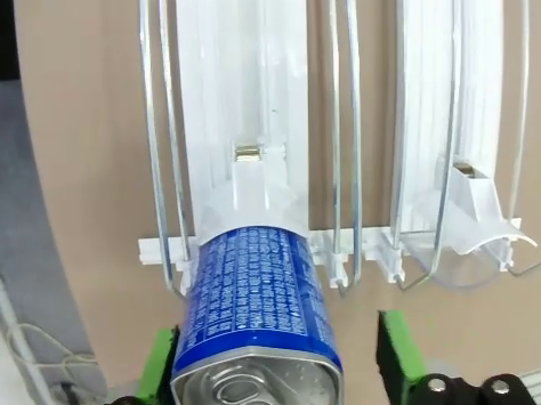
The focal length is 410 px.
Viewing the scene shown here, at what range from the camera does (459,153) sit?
223mm

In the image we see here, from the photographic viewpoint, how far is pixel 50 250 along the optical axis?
1211mm

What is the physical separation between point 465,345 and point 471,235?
0.156 metres

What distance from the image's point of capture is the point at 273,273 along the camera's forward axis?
0.131 meters

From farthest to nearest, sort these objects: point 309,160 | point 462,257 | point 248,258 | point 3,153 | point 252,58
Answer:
point 3,153
point 462,257
point 309,160
point 252,58
point 248,258

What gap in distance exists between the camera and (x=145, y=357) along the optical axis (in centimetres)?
27.2

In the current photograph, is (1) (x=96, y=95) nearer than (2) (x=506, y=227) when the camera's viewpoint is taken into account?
No

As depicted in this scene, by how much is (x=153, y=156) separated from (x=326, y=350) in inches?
5.84

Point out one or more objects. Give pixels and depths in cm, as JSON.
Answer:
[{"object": "blue Pocari Sweat can", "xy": [256, 325], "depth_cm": 10.5}]

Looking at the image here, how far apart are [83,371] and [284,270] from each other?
5.182 feet

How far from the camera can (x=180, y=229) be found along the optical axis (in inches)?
9.25

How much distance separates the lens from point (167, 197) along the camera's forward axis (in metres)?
0.230

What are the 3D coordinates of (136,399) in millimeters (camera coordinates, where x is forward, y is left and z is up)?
(97, 36, -52)

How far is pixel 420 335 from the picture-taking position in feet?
0.913

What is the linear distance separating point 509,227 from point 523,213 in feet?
0.289

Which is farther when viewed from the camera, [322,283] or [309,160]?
[322,283]

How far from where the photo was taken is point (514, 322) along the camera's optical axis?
282 mm

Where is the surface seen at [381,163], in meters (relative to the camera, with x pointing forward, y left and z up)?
(0.228, -0.063, 0.022)
